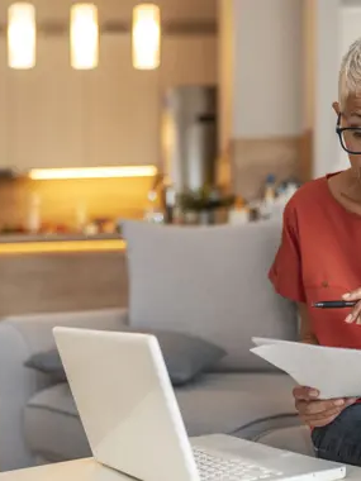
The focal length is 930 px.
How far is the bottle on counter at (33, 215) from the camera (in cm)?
718.0
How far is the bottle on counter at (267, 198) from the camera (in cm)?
513.3
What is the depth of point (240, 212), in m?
4.605
